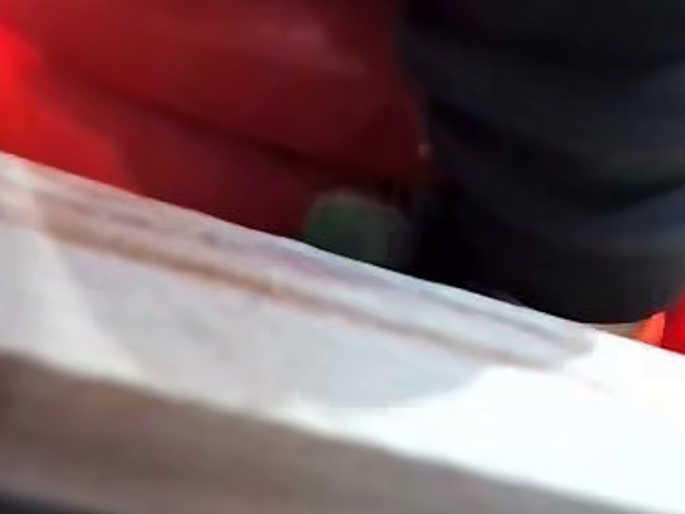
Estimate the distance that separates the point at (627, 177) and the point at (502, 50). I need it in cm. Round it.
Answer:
I'd say 2 centimetres.
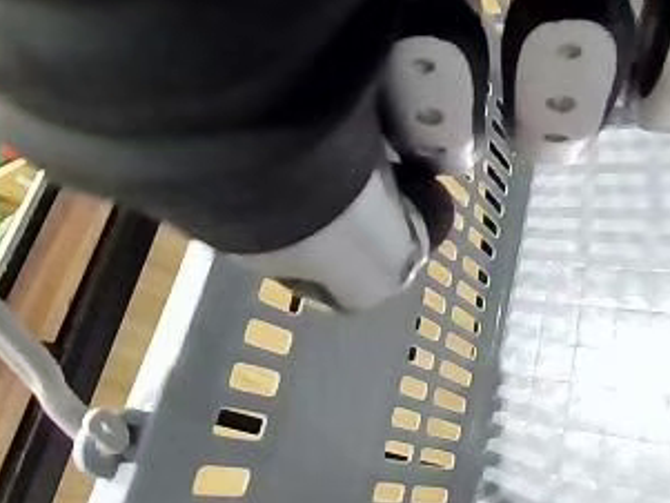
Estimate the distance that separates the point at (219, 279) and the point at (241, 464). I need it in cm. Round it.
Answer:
I'd say 5 centimetres.
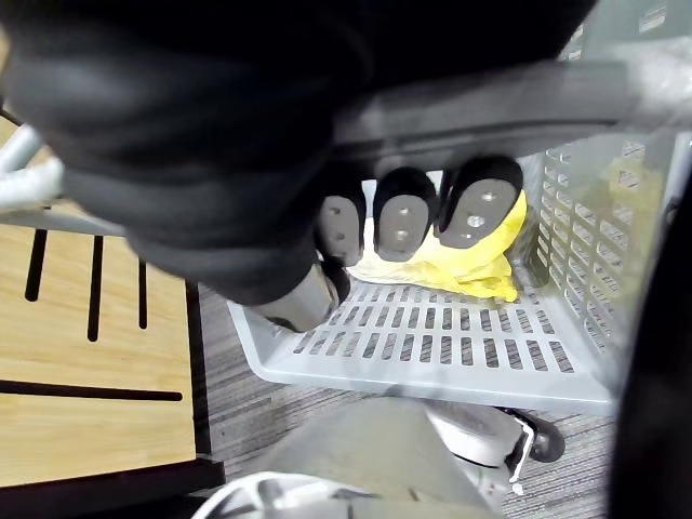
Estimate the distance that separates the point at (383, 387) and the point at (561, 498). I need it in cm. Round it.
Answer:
I'd say 47 centimetres.
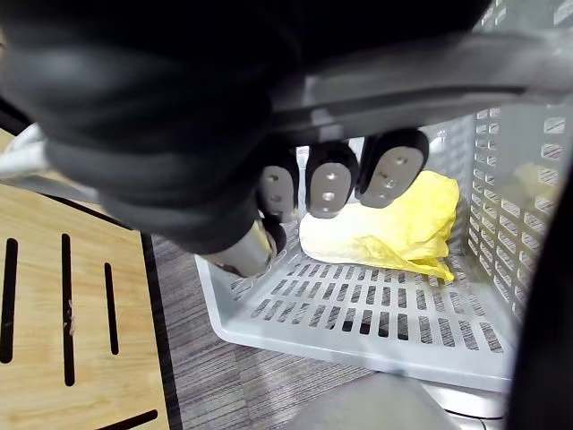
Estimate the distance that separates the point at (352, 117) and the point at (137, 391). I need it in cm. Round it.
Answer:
I'd say 81 centimetres.
